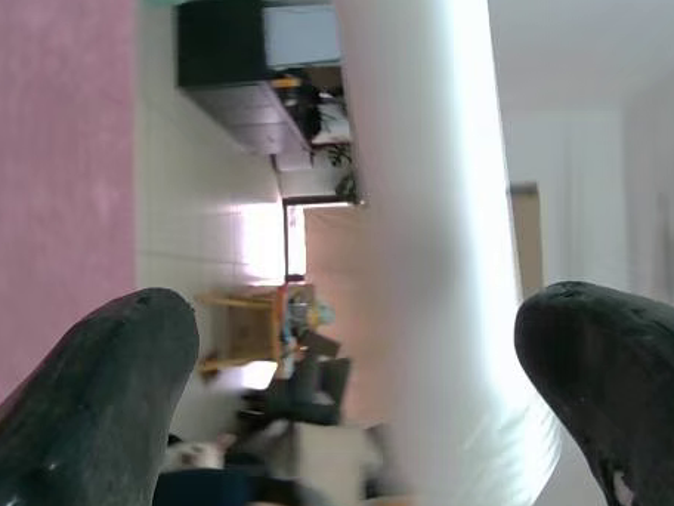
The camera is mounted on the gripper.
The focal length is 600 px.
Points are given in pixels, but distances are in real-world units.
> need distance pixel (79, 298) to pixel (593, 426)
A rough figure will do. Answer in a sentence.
The segment joining pixel (79, 298) and pixel (593, 426) has a length of 332 millimeters.
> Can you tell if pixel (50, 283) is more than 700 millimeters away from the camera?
No.
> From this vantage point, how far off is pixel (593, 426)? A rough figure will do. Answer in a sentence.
The camera is separated from pixel (593, 426) by 85 millimeters.
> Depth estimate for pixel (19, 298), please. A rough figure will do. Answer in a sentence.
Looking through the camera, pixel (19, 298) is about 302 millimeters away.
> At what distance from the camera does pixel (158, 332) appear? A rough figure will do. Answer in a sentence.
Relative to the camera, pixel (158, 332) sits at a depth of 82 millimeters.
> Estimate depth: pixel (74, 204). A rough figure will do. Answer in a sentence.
In camera coordinates, pixel (74, 204) has a depth of 350 millimeters.
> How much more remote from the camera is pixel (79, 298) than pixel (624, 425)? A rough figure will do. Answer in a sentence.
The depth of pixel (79, 298) exceeds that of pixel (624, 425) by 279 millimeters.
